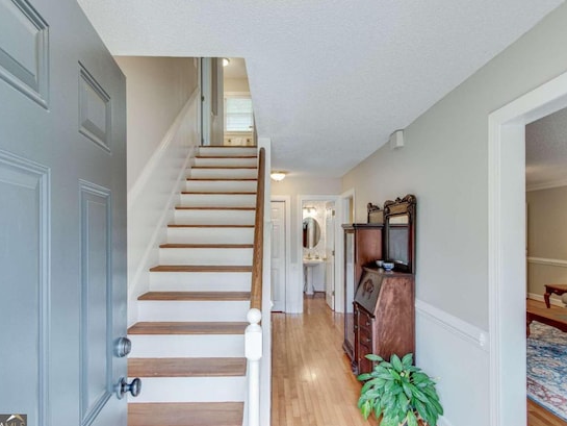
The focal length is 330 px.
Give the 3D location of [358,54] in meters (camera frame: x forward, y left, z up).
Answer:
(1.69, -0.39, 0.82)

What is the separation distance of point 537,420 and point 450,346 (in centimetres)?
107

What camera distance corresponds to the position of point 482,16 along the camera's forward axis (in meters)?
1.36

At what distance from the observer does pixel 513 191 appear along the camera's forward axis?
164 cm

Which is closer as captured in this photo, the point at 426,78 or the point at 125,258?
the point at 125,258

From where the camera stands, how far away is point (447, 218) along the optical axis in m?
2.20

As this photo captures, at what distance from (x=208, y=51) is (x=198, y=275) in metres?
1.61

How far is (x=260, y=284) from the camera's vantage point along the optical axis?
1.62 metres

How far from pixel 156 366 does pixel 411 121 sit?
2619mm

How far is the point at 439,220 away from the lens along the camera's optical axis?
91.7 inches

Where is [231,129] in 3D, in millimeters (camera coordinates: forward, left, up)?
(7311, 1149, 1849)

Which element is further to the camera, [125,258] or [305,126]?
[305,126]

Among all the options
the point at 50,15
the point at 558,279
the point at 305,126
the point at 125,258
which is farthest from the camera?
the point at 558,279

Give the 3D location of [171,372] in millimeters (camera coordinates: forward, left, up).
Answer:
(1905, 647, -920)

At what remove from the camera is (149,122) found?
259 cm

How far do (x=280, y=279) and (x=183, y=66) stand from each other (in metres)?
3.56

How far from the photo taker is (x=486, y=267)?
176 centimetres

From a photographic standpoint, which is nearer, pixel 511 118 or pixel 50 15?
pixel 50 15

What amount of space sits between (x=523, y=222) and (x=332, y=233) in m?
4.55

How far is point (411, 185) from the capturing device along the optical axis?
2857 millimetres

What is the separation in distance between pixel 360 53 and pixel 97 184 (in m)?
1.42

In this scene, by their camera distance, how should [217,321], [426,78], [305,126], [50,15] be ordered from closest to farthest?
[50,15] → [426,78] → [217,321] → [305,126]

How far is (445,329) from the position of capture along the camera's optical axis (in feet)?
7.26
